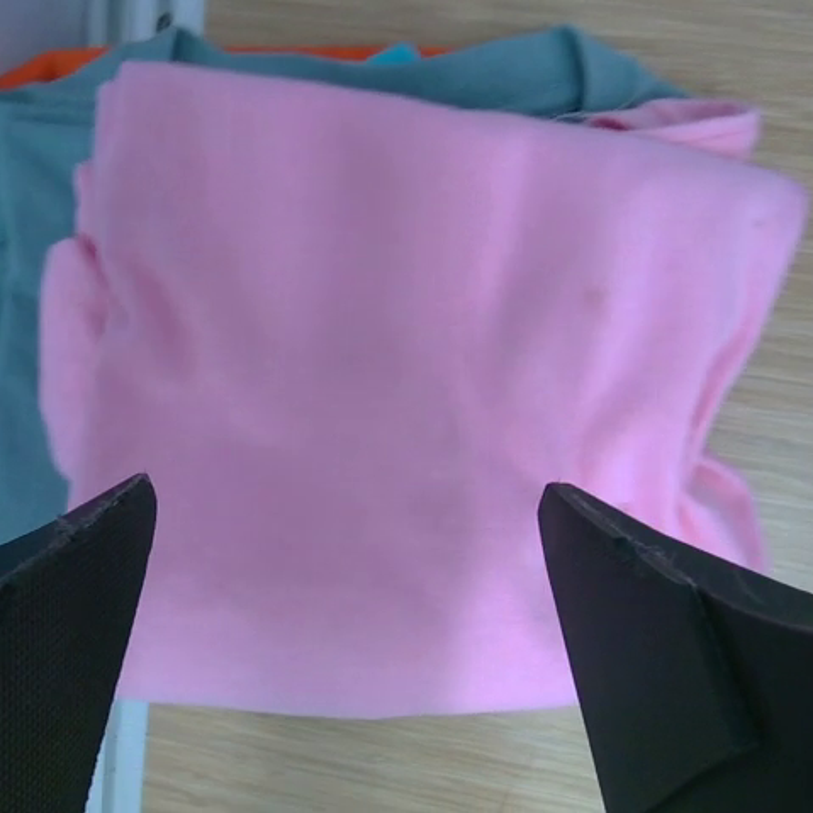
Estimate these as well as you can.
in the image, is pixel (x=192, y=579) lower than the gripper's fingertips Yes.
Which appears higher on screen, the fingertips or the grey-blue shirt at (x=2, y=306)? The grey-blue shirt at (x=2, y=306).
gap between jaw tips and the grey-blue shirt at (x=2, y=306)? Approximately 16.8 centimeters.
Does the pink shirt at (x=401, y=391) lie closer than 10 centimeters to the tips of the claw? Yes.
